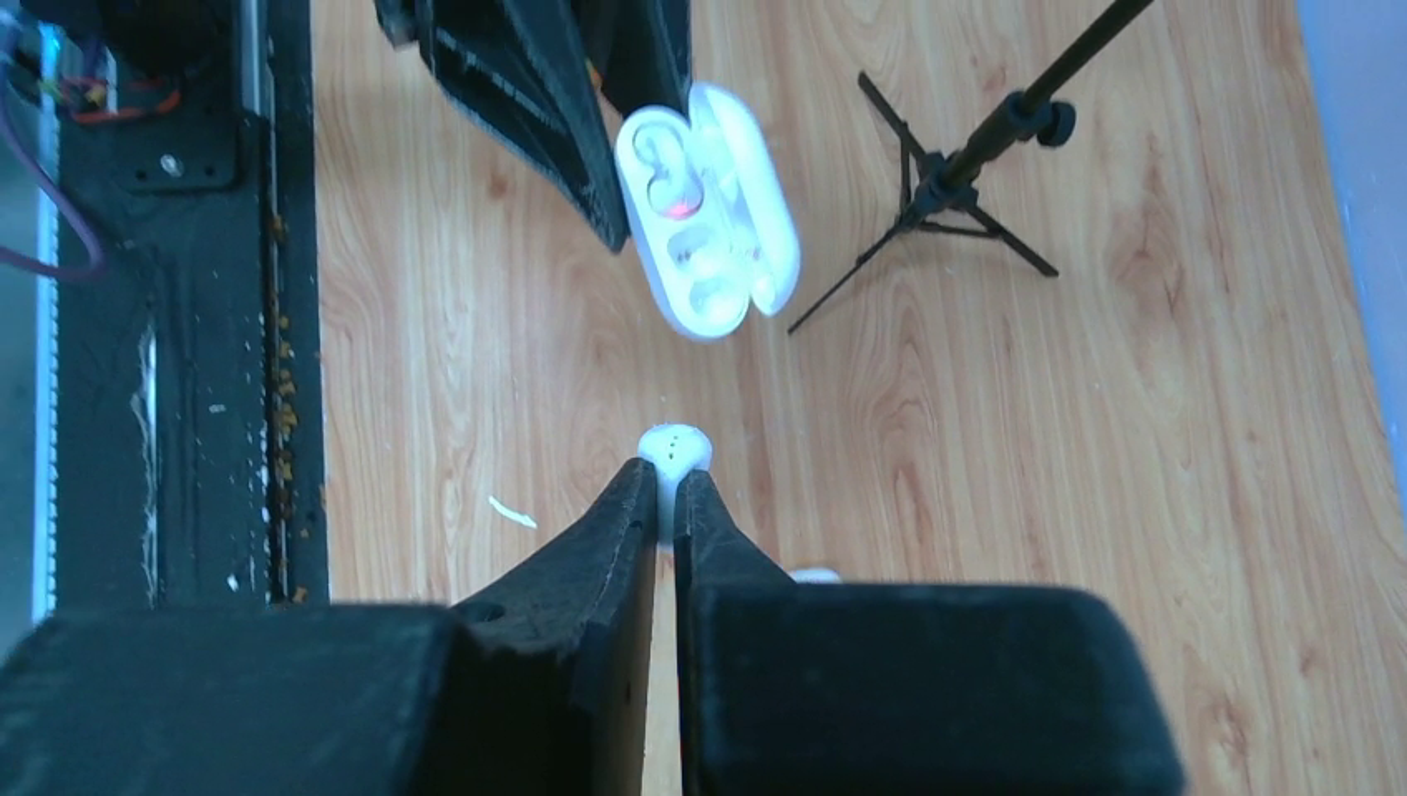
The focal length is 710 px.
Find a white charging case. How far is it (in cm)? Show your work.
Pixel: (705, 203)
Edge pixels: (671, 109), (744, 319)
Apparent size = sqrt((744 - 671)^2 + (319 - 109)^2) = 222 px
Real size: about 6.3 cm
Distance from the camera = focal length * real size / apparent size = 710 * 6.3 / 222 = 20.1 cm
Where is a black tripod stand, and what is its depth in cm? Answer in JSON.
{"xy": [1027, 116], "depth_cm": 32.4}
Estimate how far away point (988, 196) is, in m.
0.488
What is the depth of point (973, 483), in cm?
46.2
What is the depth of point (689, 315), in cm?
20.1
